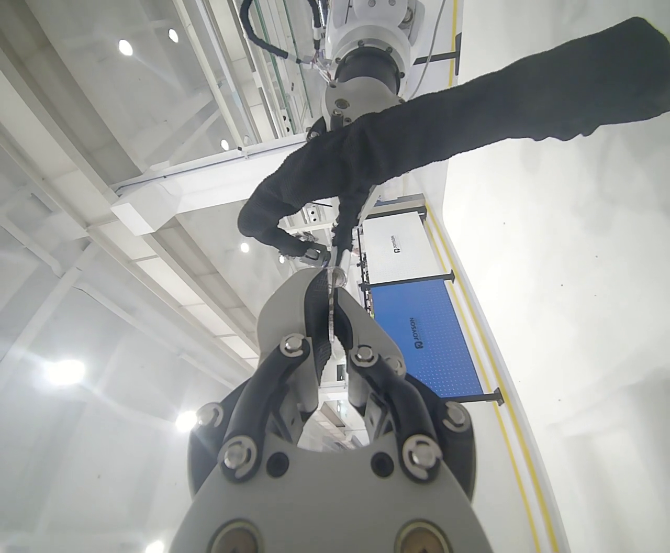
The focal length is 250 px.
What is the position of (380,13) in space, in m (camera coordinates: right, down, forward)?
(0.044, -0.245, 0.205)

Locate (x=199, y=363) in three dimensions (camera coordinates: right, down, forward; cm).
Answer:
(-285.6, 164.2, 534.7)

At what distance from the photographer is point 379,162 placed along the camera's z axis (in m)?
0.130

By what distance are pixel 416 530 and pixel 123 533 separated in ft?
17.917

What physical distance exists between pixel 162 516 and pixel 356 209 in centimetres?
570.4

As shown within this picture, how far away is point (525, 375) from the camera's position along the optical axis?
1.423ft

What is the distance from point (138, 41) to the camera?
3.219 meters

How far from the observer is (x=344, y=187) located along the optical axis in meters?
0.144

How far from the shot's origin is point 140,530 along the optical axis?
3.287 metres

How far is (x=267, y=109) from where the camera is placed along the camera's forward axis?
16.499ft

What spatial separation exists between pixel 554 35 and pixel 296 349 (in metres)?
0.457

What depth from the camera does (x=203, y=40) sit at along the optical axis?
3819 mm

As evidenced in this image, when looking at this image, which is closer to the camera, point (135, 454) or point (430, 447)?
point (430, 447)

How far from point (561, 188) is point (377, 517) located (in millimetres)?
420

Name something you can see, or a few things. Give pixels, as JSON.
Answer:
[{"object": "key ring", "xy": [339, 276]}]

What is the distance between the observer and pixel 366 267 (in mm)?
3686

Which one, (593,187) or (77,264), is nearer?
(593,187)

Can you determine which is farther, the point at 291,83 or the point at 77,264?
the point at 291,83
